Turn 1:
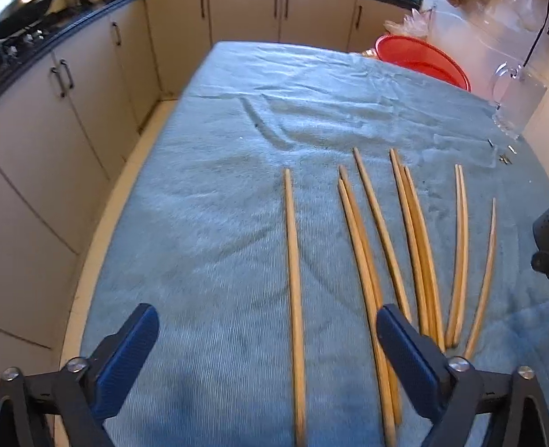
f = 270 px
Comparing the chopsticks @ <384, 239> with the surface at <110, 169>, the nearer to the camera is the chopsticks @ <384, 239>.
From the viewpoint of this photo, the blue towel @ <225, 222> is 22.3 centimeters away.
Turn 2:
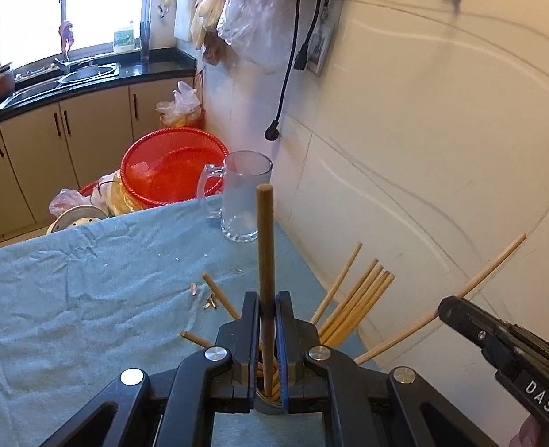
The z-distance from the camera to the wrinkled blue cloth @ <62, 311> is 32.0 centimeters.
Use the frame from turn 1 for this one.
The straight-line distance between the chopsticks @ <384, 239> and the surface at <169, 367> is 19.7 centimeters.
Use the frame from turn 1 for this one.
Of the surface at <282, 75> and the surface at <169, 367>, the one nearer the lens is the surface at <169, 367>.
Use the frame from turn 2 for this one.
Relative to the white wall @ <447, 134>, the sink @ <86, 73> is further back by 71.4 centimeters.
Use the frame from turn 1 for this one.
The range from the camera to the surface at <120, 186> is 115.6 centimeters.
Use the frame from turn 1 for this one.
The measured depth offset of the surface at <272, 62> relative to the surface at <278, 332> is 22.4 centimeters.
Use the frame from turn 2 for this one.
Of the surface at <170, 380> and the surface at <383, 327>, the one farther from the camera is the surface at <383, 327>.
